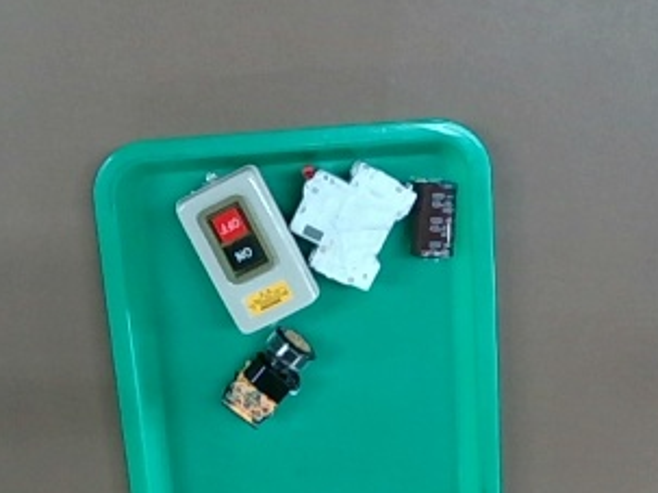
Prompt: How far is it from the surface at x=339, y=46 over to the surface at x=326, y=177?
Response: approximately 9.1cm

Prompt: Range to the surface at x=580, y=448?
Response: approximately 63.1cm

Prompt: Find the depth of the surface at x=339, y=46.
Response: approximately 57.4cm

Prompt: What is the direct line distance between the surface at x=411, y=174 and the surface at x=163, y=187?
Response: approximately 17.0cm

